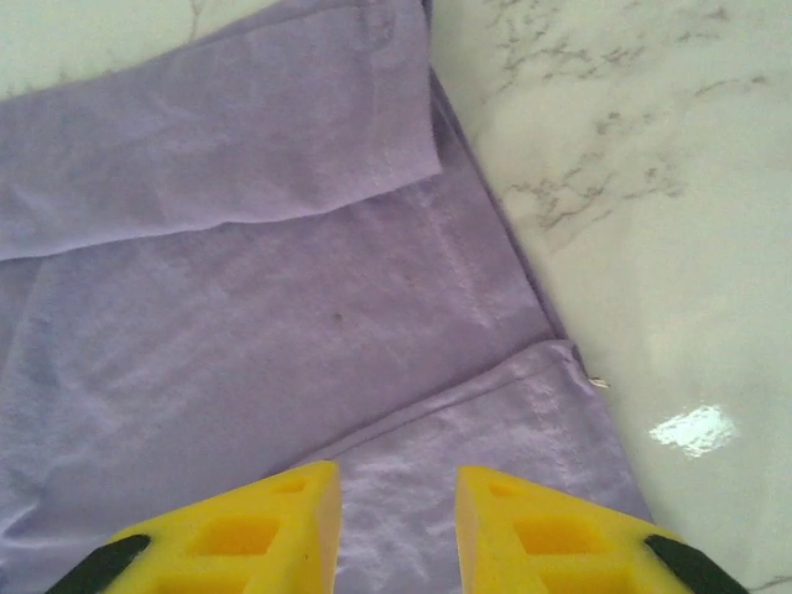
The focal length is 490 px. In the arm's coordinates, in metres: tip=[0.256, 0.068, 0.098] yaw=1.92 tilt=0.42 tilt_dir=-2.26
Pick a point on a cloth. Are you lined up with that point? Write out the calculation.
Cloth: at (180, 365)
Going straight down, the gripper lands at: (453, 382)
Gap right in the image: about -0.112 m
Gap up in the image: about 0.002 m
Image right, in the arm's axes = (cos(yaw), sin(yaw)) = (cos(1.92), sin(1.92)) = (-0.342, 0.940)
Image up, in the arm's axes = (-sin(yaw), cos(yaw)) = (-0.940, -0.342)
Move = gap right * image right + gap up * image up = -0.112 * (-0.342, 0.940) + 0.002 * (-0.940, -0.342) = (0.036, -0.106) m
Goal = tip + move = (0.256, 0.068) + (0.036, -0.106) = (0.292, -0.038) m
Distance to move = sqrt(0.036^2 + (-0.106)^2) = 0.112 m
Lined up (within 0.02 m)? 0.112 >= 0.02, so no
